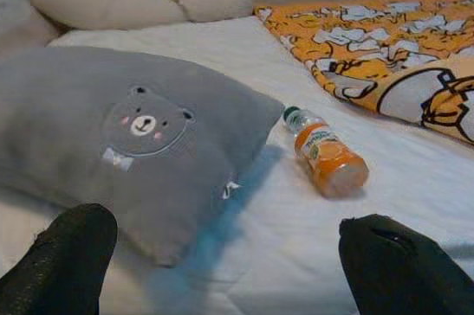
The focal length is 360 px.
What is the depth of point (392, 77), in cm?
54.1
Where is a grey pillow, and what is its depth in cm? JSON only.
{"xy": [149, 137], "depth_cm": 32.4}
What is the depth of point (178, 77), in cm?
37.8
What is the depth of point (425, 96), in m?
0.51
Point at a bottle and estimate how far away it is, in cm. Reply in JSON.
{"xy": [338, 170], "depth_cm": 40.0}
